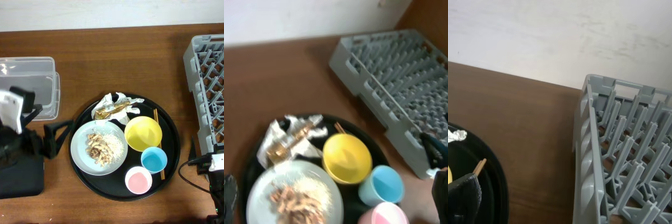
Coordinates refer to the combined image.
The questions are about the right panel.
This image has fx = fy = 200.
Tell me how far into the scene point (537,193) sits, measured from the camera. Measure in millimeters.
284 millimeters

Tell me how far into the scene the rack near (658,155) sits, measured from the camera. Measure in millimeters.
276 millimeters

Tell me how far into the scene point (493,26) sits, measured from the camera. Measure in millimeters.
561 millimeters

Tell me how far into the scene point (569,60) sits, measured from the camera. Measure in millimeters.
583 millimeters

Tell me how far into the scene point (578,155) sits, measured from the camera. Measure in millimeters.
292 millimeters

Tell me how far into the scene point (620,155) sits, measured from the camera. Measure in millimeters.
284 millimeters

